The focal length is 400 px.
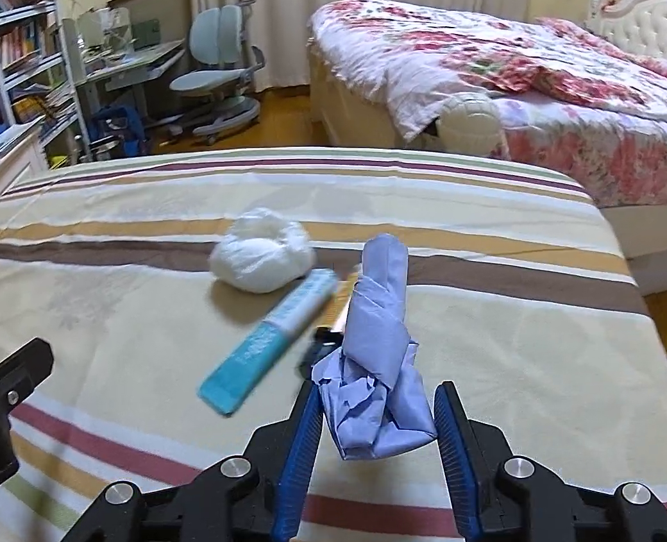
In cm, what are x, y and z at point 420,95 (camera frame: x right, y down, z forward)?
(13.1, -27.9, 57.4)

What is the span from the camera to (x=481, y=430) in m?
0.09

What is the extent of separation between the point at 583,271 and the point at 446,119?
0.35 m

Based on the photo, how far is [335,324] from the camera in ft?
0.58

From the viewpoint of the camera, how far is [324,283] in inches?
8.32

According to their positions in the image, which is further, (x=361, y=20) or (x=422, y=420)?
(x=361, y=20)

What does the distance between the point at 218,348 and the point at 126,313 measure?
7.6 cm

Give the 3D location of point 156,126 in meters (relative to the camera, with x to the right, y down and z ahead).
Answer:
(-1.208, -0.971, 2.350)

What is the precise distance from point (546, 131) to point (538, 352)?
51.5cm

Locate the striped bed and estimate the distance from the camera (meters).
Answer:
(122, 280), 0.248 meters

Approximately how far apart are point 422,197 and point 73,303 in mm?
272

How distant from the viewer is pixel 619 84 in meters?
0.67

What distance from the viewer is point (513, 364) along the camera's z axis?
0.576 feet

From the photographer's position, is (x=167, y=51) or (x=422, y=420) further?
(x=167, y=51)

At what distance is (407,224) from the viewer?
269 mm

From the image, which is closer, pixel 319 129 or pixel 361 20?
pixel 361 20

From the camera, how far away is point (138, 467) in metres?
0.15

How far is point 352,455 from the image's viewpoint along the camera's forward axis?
0.332 ft
